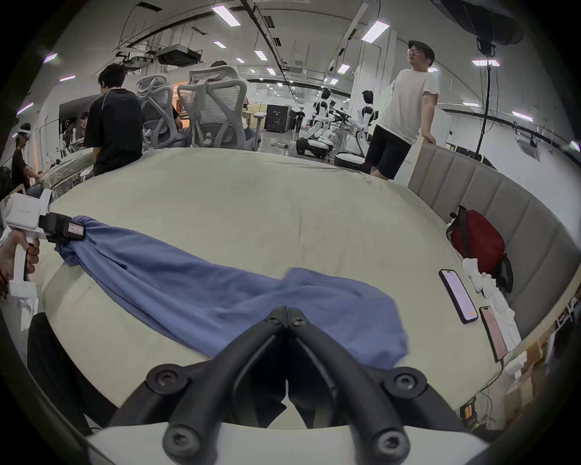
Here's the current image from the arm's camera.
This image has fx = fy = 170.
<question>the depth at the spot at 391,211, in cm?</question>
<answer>56.8</answer>
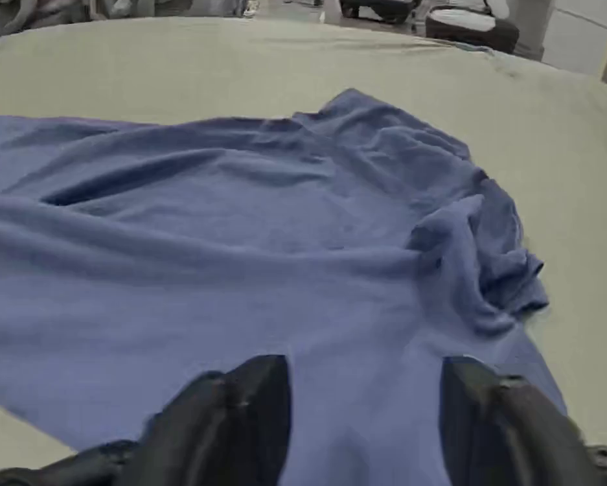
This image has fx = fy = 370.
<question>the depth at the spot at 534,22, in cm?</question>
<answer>223.7</answer>
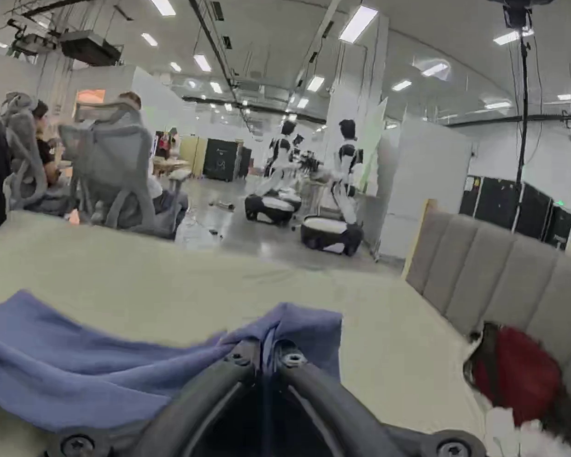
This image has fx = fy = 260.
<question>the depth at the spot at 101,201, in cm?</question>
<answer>103.1</answer>
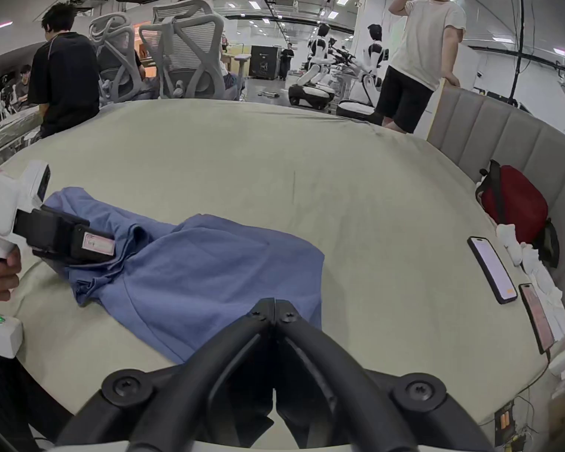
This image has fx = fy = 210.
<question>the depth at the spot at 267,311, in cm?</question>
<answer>9.7</answer>
